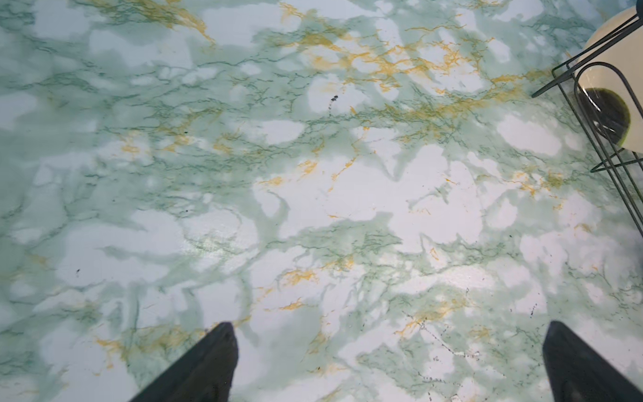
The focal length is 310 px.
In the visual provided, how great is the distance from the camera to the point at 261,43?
1.057 feet

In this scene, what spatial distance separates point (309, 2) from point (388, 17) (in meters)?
0.090

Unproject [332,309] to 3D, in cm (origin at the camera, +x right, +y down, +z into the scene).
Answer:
(1.3, 8.8, 29.1)

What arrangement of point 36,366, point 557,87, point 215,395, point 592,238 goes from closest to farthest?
point 215,395 → point 36,366 → point 592,238 → point 557,87

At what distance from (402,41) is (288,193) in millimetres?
203

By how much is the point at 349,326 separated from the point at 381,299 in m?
0.036

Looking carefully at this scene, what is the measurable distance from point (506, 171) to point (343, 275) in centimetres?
20.6

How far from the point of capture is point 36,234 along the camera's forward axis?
294 millimetres

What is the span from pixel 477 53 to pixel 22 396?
1.590 feet

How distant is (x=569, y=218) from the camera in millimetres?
314

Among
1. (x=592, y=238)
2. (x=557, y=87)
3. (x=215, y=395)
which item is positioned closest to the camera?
(x=215, y=395)

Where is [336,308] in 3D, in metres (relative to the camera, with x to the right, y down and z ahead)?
(0.017, 0.087, 0.292)

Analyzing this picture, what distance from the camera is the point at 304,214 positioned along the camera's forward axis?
0.301 meters

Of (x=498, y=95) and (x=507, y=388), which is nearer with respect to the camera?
(x=507, y=388)

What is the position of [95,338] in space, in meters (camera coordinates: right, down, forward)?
(-0.163, 0.092, 0.286)

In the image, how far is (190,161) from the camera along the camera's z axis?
12.01 inches

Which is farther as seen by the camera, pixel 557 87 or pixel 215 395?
pixel 557 87

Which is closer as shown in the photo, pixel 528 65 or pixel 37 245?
pixel 37 245

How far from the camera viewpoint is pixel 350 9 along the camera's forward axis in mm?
332

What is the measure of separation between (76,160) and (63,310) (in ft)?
0.356

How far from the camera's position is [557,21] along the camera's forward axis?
348mm

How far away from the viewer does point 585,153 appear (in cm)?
32.5

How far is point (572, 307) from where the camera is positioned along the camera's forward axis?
0.990 ft
